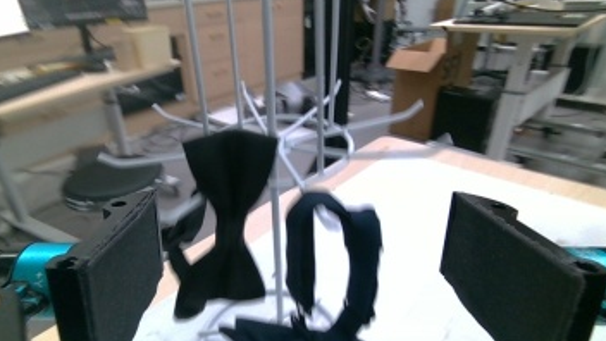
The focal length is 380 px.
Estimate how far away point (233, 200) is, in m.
0.176
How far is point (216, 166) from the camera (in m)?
0.171
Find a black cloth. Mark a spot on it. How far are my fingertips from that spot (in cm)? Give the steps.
Where the fingertips would meet: pixel (297, 219), depth ≈ 11.4 cm
Black cloth: pixel (231, 155), depth ≈ 16.9 cm
Ahead = object depth - fingertip depth = 16.9 - 11.4 = 5.5 cm
Right of the fingertips ≈ -2.5 cm
Down from the fingertips ≈ -2.5 cm
Distance = √(ahead² + right² + down²) = √(5.5² + (-2.5)² + (-2.5)²) = 6.5 cm
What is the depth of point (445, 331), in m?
0.353
